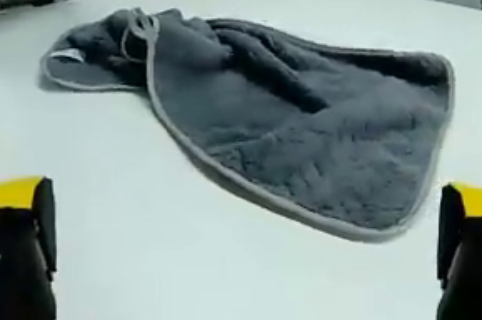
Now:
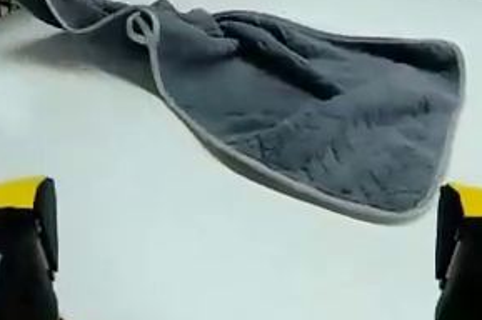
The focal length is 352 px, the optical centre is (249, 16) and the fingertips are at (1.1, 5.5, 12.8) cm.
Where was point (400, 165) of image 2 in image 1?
[383, 181]
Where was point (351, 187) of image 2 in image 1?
[332, 203]
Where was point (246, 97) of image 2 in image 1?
[232, 108]
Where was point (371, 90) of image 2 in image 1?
[358, 104]
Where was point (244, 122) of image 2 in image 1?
[228, 134]
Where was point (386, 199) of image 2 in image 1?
[366, 216]
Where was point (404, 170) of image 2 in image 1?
[387, 187]
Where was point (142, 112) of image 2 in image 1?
[132, 121]
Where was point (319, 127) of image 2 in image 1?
[303, 141]
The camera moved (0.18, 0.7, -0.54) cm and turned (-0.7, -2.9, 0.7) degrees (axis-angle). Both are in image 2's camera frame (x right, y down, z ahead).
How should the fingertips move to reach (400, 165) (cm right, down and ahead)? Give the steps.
Same point in image 1: (383, 181)
Lens distortion: too large to triangulate
Depth by eye ≈ 24.4 cm
Right of the camera ≈ 12.0 cm
Down from the camera ≈ 11.9 cm
From the fingertips = (right, down, depth) − fingertips = (12.0, 11.9, 24.4) − (1.1, 5.5, 12.8) = (10.9, 6.4, 11.6) cm
Between the fingers? no
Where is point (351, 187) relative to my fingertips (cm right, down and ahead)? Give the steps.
Same point in image 1: (332, 203)
Lens distortion: too large to triangulate
Depth by eye ≈ 22.6 cm
Right of the camera ≈ 7.4 cm
Down from the camera ≈ 12.4 cm
From the fingertips = (right, down, depth) − fingertips = (7.4, 12.4, 22.6) − (1.1, 5.5, 12.8) = (6.3, 6.9, 9.8) cm
Between the fingers? no
